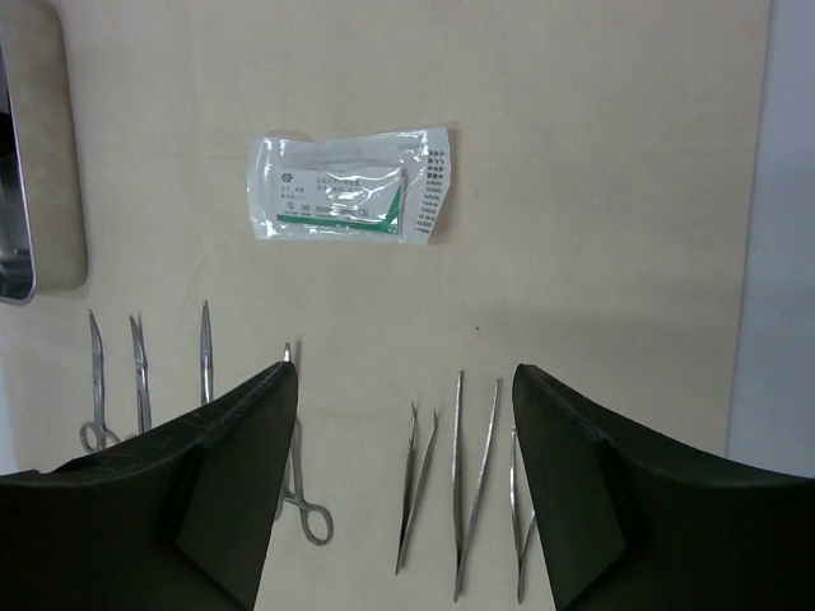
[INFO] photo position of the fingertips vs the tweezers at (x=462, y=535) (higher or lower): higher
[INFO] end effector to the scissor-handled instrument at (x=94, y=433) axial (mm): 113
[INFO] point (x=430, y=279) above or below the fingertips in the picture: above
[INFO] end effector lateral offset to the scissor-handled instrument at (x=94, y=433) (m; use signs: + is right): -0.27
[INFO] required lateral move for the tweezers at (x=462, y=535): right
